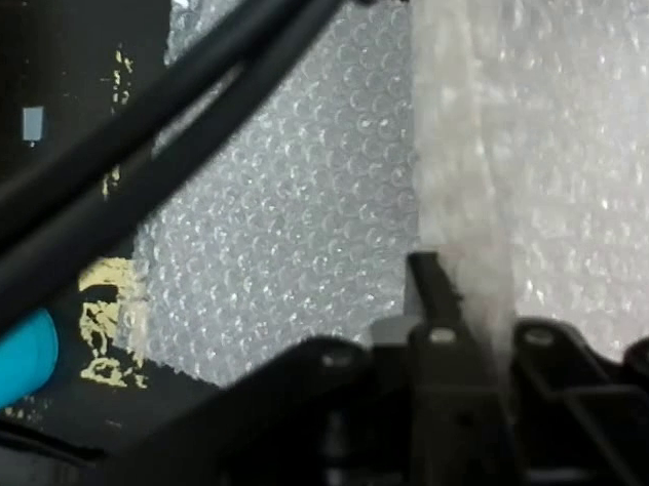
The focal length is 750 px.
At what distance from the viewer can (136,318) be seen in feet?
1.414

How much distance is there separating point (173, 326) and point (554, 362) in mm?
317

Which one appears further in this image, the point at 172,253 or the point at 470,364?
the point at 172,253

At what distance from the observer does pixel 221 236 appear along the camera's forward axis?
0.399 m

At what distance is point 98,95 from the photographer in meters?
0.436

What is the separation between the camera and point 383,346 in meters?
0.137

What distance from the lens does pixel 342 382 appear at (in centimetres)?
11.6

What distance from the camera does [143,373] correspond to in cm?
43.1

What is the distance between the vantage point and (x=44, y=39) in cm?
45.0

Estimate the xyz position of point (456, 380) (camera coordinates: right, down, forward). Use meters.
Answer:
(0.020, 0.021, 0.114)

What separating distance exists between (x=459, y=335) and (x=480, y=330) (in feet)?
0.045

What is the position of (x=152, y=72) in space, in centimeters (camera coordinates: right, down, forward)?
(-9.7, -9.7, 42.2)

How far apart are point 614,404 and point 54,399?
41.3 cm

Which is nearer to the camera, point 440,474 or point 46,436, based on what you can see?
point 440,474

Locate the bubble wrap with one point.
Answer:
(600, 149)

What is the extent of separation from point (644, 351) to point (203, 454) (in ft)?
0.243

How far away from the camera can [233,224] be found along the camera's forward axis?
1.300ft

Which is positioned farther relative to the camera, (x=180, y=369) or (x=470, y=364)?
(x=180, y=369)
